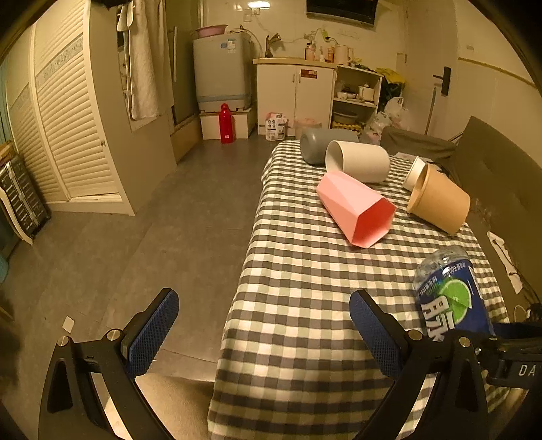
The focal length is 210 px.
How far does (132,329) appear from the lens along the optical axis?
0.067 meters

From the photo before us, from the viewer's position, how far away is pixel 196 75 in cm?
140.8

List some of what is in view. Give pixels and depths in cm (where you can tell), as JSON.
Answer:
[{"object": "dark sofa", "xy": [491, 176]}, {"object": "grey cup", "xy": [318, 142], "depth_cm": 32.7}, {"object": "small white cup", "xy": [414, 173], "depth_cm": 27.6}, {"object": "pink faceted cup", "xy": [356, 206], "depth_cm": 19.3}, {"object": "brown paper cup", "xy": [440, 200], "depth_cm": 20.5}]

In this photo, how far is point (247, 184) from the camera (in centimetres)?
124.3

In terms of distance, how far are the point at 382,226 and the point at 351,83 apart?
212.7 cm

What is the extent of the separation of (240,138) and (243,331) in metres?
1.962

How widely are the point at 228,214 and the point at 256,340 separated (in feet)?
3.042

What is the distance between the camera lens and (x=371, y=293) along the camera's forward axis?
0.585ft

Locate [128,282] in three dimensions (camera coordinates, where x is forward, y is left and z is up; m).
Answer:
(0.737, 0.573, -0.218)

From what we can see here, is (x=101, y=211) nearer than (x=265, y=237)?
No

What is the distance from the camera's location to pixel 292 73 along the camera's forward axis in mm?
1435

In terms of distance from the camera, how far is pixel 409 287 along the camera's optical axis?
17.8 cm

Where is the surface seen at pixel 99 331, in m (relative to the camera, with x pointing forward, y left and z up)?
(0.561, 0.649, -0.397)

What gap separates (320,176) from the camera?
1.108 ft

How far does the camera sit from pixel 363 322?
0.089 metres

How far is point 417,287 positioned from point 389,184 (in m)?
0.236

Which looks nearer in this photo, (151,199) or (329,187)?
(329,187)

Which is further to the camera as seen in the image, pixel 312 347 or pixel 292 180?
pixel 292 180
